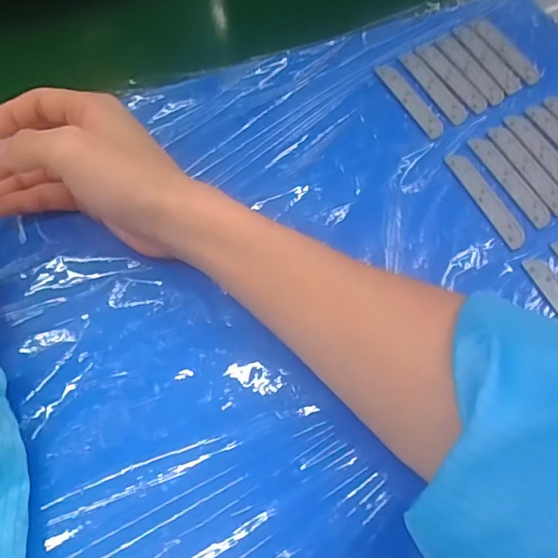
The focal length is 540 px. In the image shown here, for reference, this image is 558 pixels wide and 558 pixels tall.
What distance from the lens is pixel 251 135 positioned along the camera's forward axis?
37.6 cm

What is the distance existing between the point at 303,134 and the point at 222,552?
0.863 feet

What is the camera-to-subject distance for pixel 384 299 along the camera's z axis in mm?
238

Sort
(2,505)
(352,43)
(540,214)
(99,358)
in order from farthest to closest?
(352,43), (540,214), (99,358), (2,505)

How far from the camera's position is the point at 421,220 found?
13.46 inches

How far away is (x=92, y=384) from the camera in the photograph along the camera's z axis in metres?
0.287

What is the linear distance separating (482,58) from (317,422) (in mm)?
311

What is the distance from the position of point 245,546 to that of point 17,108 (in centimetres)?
26.6

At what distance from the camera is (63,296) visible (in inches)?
12.18

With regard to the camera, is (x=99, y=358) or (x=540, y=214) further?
(x=540, y=214)

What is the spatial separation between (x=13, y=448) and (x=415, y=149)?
0.296 m

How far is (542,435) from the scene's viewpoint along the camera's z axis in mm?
187

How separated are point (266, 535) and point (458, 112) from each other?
0.305 metres

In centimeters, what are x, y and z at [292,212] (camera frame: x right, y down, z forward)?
(0.9, -4.3, 34.2)

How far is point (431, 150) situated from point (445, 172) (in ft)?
0.061

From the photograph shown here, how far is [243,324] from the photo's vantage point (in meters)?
0.303

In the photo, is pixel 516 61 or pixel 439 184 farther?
pixel 516 61

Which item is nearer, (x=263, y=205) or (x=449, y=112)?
(x=263, y=205)

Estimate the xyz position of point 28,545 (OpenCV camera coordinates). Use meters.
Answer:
(-0.113, 0.120, 0.242)

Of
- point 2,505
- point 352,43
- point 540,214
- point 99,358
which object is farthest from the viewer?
point 352,43

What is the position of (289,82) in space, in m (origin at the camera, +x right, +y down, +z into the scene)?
(0.008, -0.145, 0.397)

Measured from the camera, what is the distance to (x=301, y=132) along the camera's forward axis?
0.374 meters

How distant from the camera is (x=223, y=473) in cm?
26.5
